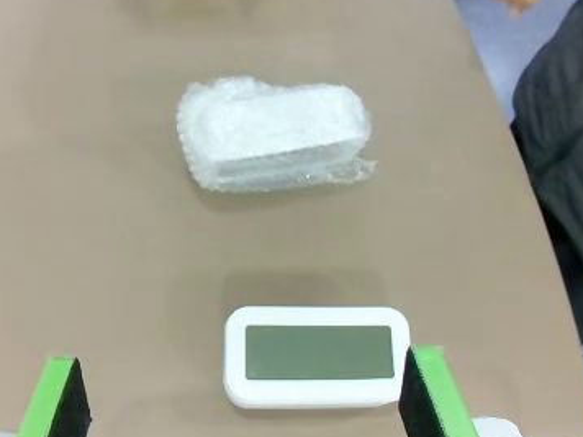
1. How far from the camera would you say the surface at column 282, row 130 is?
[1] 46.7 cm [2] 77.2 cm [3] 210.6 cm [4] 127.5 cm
[1] 46.7 cm
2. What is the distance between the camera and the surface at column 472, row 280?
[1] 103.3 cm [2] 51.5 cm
[2] 51.5 cm
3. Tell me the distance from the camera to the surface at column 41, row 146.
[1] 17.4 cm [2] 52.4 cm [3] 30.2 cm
[2] 52.4 cm
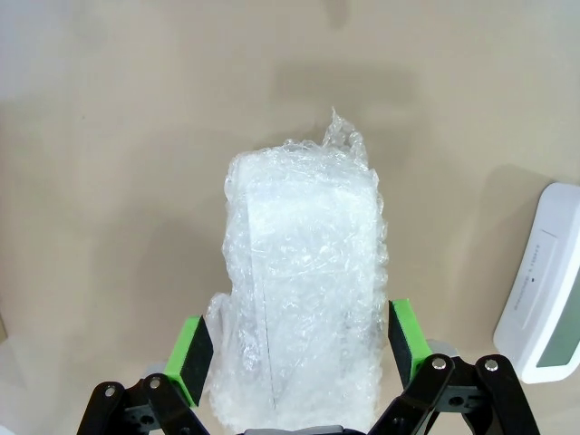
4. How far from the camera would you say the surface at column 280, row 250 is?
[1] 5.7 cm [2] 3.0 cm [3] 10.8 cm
[3] 10.8 cm
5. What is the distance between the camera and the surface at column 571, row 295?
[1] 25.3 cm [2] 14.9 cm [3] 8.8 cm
[2] 14.9 cm
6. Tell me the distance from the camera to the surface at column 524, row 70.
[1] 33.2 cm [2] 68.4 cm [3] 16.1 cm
[3] 16.1 cm
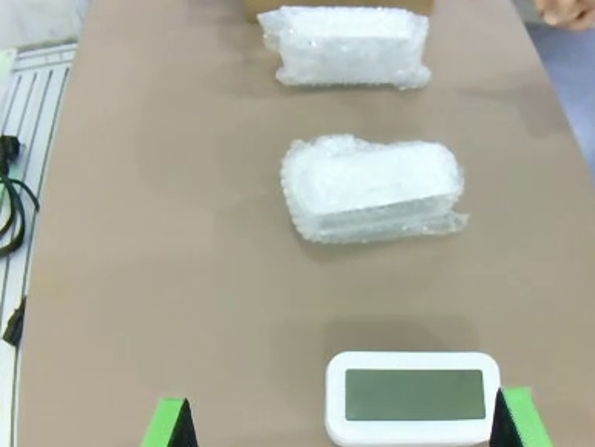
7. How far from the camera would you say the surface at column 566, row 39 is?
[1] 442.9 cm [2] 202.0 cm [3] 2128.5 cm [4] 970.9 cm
[2] 202.0 cm
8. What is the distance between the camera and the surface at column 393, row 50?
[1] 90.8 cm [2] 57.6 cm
[2] 57.6 cm
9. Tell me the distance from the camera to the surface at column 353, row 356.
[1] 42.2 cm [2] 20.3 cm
[1] 42.2 cm
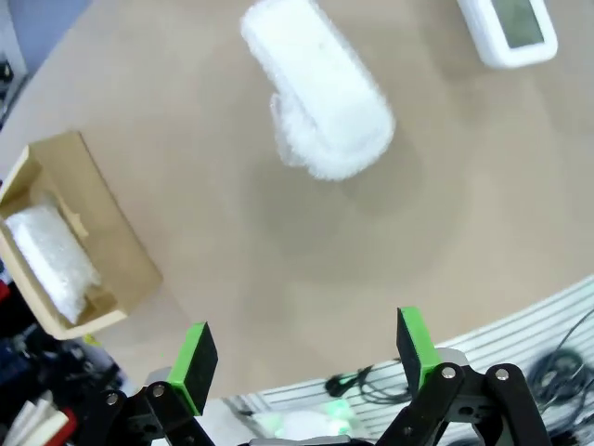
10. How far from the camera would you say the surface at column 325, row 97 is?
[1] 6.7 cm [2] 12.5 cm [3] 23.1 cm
[3] 23.1 cm
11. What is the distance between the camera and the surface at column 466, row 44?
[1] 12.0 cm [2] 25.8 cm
[2] 25.8 cm
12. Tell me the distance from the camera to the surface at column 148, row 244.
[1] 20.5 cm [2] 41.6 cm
[2] 41.6 cm
